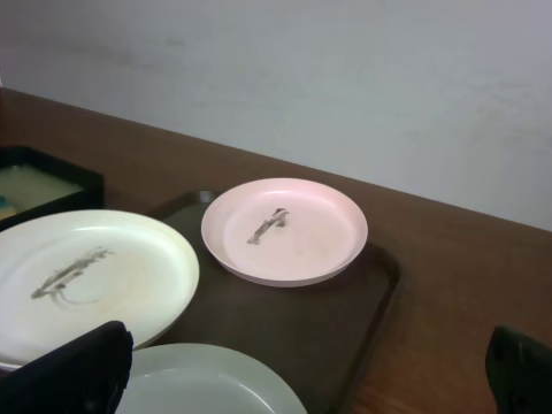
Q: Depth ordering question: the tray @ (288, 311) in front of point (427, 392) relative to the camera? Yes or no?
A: no
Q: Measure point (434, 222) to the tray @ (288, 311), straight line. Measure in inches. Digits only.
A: 11.2
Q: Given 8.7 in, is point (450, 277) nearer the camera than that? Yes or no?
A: no
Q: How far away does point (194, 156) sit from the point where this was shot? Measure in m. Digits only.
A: 0.667
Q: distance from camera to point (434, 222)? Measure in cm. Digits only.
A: 52.0
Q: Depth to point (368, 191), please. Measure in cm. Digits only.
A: 59.4
